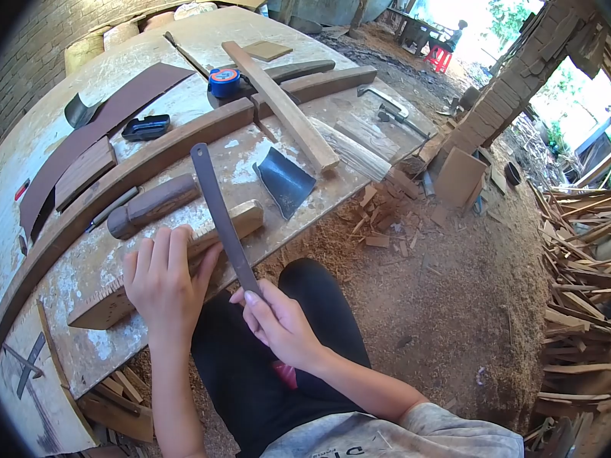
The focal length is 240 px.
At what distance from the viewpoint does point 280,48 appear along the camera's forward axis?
0.57 m

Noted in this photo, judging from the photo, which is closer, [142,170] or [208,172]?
[208,172]

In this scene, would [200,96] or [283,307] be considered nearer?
[283,307]

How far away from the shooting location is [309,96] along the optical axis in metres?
0.45

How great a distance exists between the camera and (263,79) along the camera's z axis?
39.0 cm

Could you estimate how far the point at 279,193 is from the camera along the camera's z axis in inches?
14.35

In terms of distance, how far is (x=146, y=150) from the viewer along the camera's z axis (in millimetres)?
302

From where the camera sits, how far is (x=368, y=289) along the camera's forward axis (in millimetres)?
1103

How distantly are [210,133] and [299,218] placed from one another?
0.22m

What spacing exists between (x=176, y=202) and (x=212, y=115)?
165 mm

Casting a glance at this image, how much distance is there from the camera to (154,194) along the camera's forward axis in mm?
289

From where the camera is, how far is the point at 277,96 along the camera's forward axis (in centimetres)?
37.7

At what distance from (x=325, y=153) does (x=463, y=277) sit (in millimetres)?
1335

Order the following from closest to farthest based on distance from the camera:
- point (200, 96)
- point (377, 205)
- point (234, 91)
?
point (234, 91) < point (200, 96) < point (377, 205)

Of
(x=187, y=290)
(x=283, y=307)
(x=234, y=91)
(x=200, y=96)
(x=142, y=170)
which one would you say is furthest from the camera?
(x=200, y=96)

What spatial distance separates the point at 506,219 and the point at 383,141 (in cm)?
193.8

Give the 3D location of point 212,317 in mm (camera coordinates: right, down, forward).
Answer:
(-198, 183, 442)

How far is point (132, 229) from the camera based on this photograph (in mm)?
286

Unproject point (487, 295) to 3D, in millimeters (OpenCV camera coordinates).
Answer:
(1210, 450, 1179)

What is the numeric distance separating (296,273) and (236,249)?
10.59 inches

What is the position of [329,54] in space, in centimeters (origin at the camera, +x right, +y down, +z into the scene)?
(6.7, -57.3, 61.3)

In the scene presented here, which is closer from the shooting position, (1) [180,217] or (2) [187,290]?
(2) [187,290]

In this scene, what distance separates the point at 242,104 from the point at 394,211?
1090 millimetres
